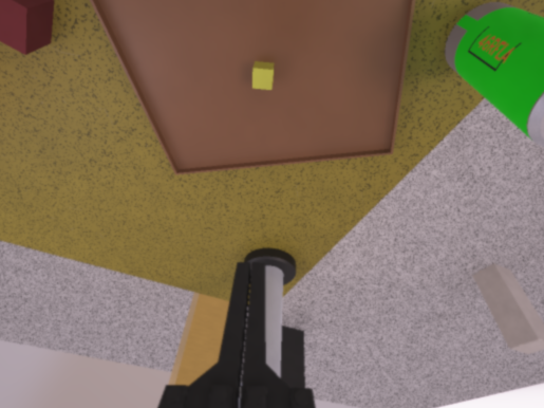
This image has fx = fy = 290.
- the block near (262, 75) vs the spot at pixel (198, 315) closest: the block near (262, 75)
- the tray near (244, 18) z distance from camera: 24.4 cm
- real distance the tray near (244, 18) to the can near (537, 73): 20.8 cm
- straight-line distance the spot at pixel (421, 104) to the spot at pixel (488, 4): 8.7 cm
